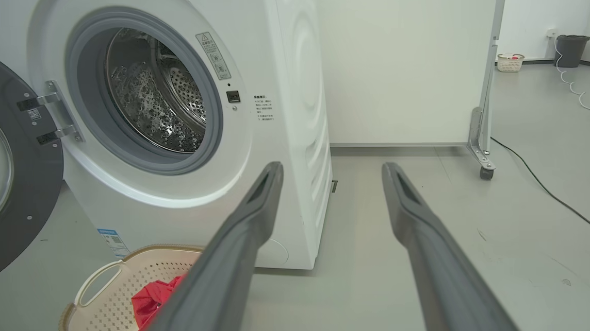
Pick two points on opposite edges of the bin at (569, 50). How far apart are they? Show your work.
Actual size: about 27.0 cm
Edge pixels: (555, 50), (583, 51)
Size in pixels = sqrt((583 - 555)^2 + (51 - 50)^2) = 28 px
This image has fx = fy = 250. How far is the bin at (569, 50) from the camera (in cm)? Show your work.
Depth = focal length * actual size / size in pixels = 250 * 27.0 / 28 = 241.1 cm
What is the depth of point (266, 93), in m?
0.415
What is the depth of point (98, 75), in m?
0.497
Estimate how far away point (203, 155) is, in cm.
50.6
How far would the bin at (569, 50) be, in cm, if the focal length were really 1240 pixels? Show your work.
Depth = focal length * actual size / size in pixels = 1240 * 27.0 / 28 = 1195.7 cm
